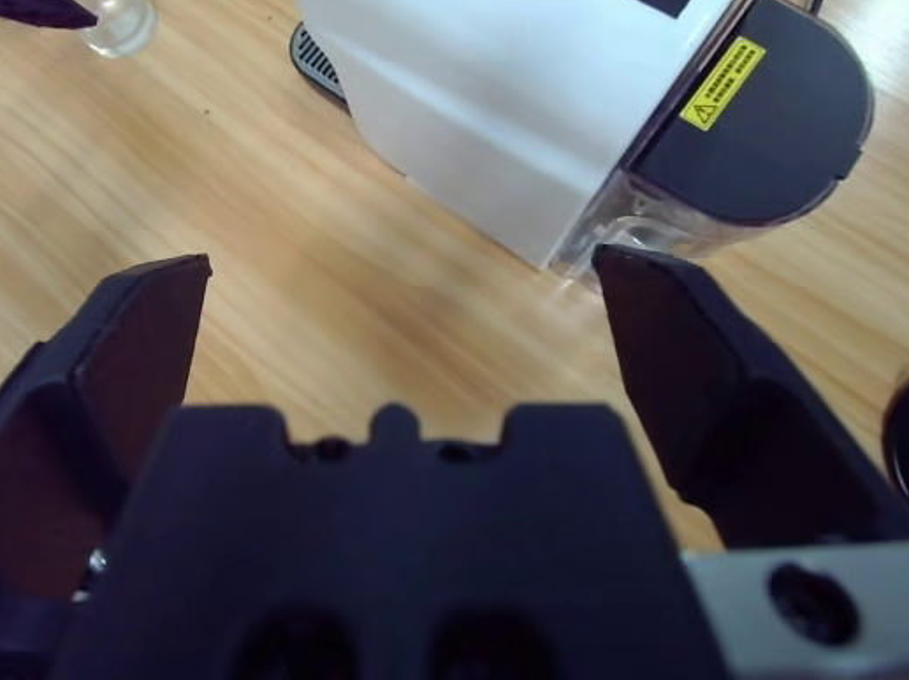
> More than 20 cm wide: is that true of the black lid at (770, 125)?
nope
